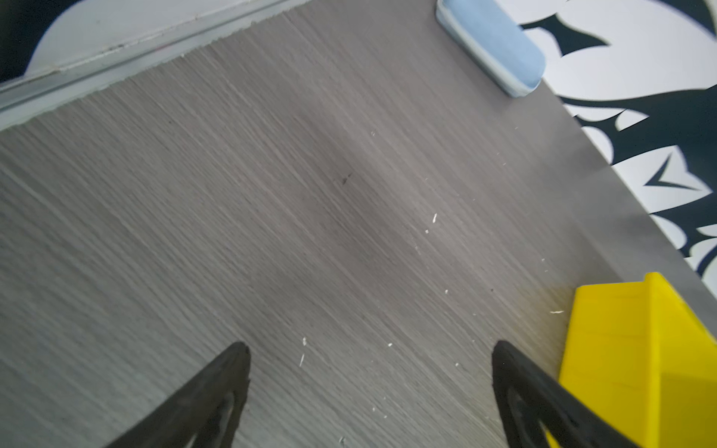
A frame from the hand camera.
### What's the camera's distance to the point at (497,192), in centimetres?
~30.0 centimetres

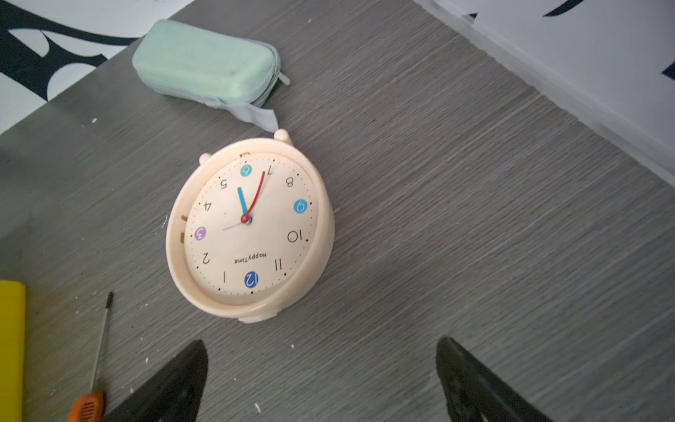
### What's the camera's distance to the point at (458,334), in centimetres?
~14.5 centimetres

